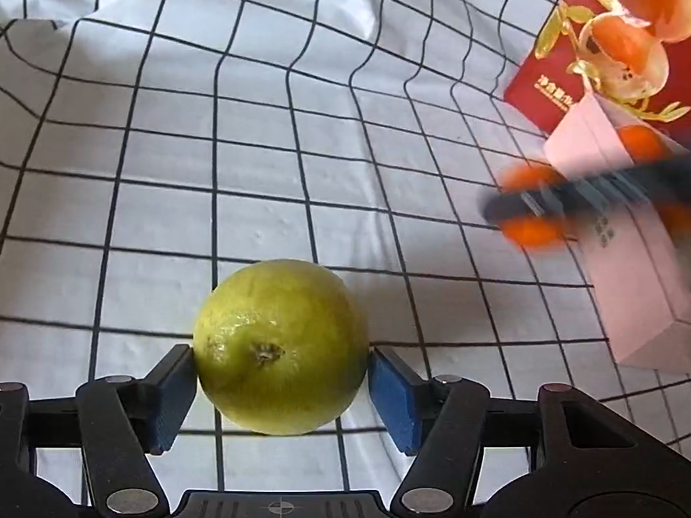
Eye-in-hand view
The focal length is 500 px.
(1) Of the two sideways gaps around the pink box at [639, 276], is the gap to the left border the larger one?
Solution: yes
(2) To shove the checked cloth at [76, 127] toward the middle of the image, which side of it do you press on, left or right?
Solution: left
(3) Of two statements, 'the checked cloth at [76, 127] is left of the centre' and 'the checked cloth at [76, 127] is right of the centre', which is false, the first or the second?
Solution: the second
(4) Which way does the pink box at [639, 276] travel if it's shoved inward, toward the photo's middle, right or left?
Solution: left
